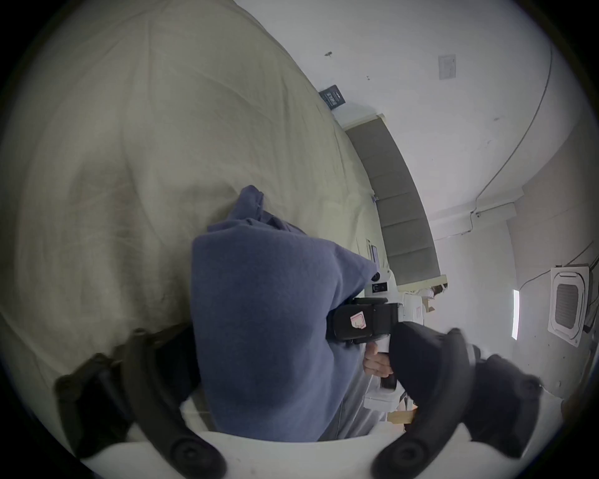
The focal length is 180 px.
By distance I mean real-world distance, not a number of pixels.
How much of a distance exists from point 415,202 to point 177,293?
1.067 m

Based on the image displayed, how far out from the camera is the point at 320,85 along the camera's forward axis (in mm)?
819

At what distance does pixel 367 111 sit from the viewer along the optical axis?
1.037 meters

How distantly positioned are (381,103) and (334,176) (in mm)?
1150

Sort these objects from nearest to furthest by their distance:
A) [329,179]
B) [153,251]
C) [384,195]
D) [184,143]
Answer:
1. [153,251]
2. [184,143]
3. [329,179]
4. [384,195]

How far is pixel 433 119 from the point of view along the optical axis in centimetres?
103.0

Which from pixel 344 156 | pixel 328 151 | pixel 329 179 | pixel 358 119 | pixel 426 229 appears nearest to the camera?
pixel 329 179

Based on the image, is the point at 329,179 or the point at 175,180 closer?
the point at 175,180

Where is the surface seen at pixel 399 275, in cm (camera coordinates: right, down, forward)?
(52.7, 18.8, 83.7)

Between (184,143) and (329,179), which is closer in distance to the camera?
(184,143)

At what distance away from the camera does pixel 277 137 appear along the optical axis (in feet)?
0.634

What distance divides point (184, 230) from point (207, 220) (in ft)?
0.057

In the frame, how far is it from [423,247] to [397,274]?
20.4cm

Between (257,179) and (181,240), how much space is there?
8.7 cm

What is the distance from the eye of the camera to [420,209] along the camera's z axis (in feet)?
2.694

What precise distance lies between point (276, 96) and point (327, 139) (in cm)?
25.3

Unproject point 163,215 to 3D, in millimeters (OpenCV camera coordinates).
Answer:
(-68, -12, 71)

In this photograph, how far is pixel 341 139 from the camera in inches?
27.94

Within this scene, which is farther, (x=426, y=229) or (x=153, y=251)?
(x=426, y=229)

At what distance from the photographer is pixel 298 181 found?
21.5cm

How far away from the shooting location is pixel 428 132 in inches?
47.02

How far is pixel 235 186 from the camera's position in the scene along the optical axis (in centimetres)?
12.0

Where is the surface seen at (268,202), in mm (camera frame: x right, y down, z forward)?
(-28, -33, 151)
